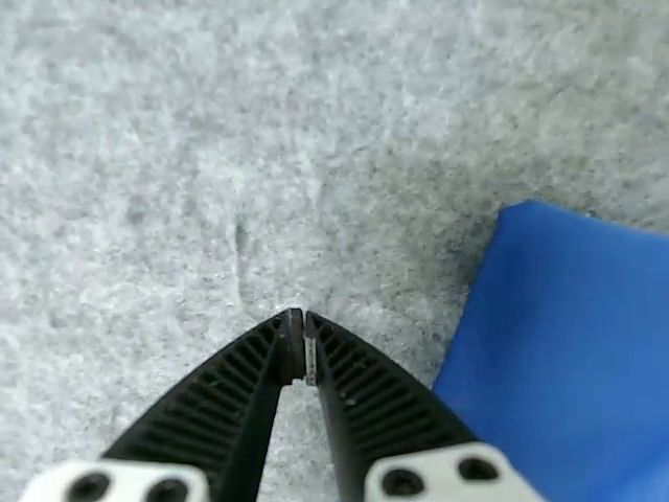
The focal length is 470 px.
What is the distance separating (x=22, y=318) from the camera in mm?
135

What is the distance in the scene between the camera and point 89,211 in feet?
0.400

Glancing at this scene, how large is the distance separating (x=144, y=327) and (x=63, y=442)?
55 mm

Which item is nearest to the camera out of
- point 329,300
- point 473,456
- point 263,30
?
point 473,456

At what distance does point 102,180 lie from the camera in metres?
0.118

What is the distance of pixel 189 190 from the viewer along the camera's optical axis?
12.0cm

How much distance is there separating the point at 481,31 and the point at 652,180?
0.059 m

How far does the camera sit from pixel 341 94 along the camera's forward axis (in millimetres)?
111

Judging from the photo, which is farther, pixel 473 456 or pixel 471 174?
pixel 471 174

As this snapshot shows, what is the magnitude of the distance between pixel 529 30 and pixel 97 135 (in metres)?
0.102

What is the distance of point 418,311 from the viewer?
13.6 centimetres

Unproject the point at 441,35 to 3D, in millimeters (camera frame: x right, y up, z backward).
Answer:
(27, 47, -106)

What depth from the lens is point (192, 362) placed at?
5.53 inches

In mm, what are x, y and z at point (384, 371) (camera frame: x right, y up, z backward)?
(13, -27, -101)

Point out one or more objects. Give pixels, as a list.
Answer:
- blue shirt (570, 357)

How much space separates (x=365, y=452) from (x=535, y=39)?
0.310 feet

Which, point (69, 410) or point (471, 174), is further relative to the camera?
point (69, 410)

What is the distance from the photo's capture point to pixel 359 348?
0.107 metres
